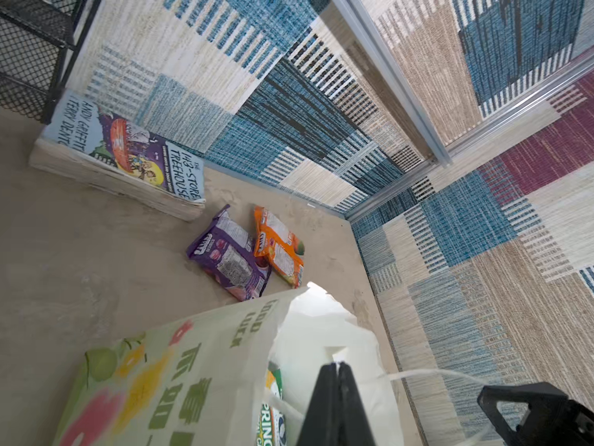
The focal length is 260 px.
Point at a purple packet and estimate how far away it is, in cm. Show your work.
Position in the image: (220, 249)
Edges: (206, 229), (266, 281)
Size in pixels = √((266 − 206)² + (281 − 229)²) = 79 px
True size ≈ 13.9 cm
Distance from the camera = focal length × true size / size in pixels = 260 × 13.9 / 79 = 45.7 cm
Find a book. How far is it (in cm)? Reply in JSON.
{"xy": [92, 148], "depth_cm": 35.1}
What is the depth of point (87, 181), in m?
0.349
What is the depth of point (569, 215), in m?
0.639
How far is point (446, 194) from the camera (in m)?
0.825
